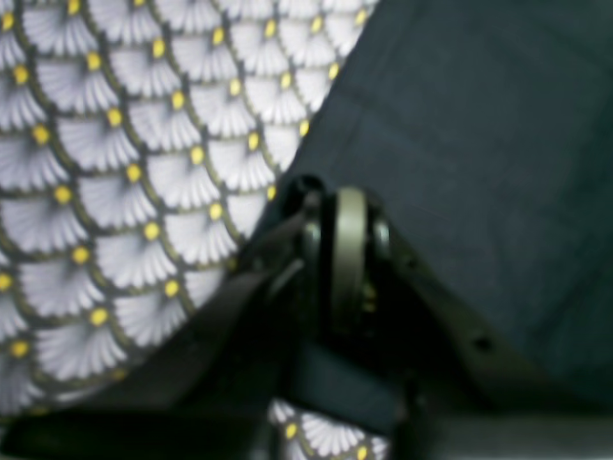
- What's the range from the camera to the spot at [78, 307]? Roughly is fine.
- The range from the camera to the spot at [78, 307] is 0.15 metres.
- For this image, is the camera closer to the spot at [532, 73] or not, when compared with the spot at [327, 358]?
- No
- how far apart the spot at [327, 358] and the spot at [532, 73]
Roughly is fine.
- Taking depth into account, the spot at [327, 358] and the spot at [532, 73] are 0.23 metres apart.
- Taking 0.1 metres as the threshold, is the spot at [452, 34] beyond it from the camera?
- Yes
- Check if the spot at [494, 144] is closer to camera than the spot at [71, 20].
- No
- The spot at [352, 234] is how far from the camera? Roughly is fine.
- From where the picture was taken, the spot at [352, 234] is about 0.10 metres away.
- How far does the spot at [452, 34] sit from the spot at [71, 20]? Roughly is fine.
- Going straight from the spot at [71, 20] to the spot at [452, 34] covers 0.21 metres.
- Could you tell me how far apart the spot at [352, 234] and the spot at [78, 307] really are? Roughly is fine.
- A string stretched from the spot at [352, 234] to the spot at [78, 307] would measure 0.12 metres.
